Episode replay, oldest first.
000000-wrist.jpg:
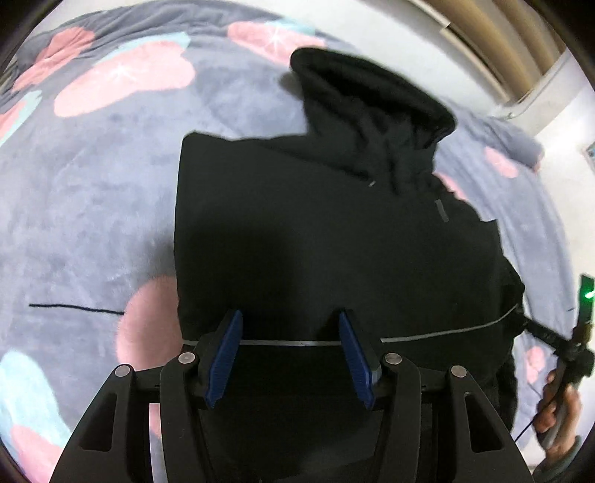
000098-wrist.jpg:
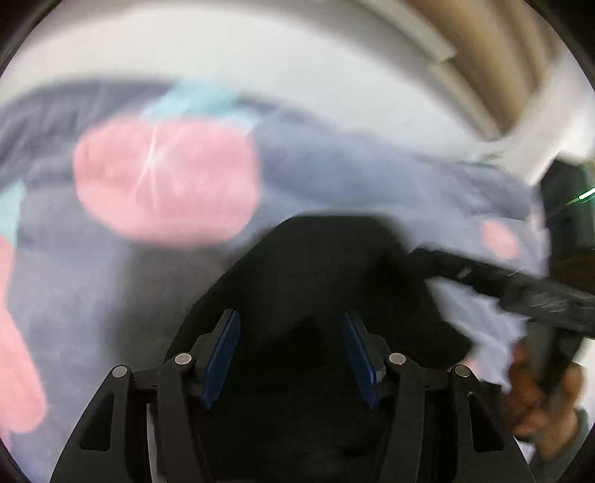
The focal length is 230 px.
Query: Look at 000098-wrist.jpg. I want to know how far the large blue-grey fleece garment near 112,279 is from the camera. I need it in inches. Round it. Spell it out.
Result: Four inches
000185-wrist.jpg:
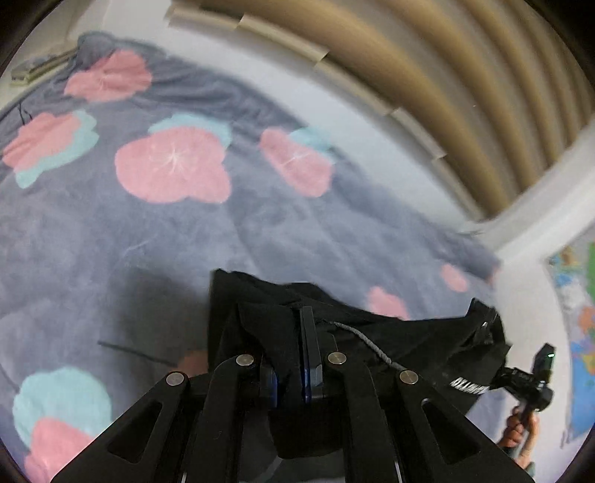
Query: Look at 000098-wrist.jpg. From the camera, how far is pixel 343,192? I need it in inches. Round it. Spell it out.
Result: Nine inches
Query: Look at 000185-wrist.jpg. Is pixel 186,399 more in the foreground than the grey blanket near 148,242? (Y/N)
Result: Y
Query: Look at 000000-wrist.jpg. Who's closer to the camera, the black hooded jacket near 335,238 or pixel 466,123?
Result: The black hooded jacket near 335,238
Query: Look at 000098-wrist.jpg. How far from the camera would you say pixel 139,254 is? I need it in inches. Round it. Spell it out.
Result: Five inches
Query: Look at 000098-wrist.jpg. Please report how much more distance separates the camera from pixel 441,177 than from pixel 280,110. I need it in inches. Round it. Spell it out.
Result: Five inches
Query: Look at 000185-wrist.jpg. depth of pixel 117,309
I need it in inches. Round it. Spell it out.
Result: Nine inches
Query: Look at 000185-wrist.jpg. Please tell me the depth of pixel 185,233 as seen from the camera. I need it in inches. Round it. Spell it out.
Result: Thirteen inches
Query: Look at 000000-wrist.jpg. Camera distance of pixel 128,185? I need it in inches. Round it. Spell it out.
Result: Six inches
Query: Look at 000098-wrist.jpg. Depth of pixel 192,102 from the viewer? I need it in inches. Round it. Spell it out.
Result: Seven inches
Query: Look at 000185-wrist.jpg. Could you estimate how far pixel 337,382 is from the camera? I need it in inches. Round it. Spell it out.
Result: Three inches
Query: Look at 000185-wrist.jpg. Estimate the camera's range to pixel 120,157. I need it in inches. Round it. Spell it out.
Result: Twelve inches
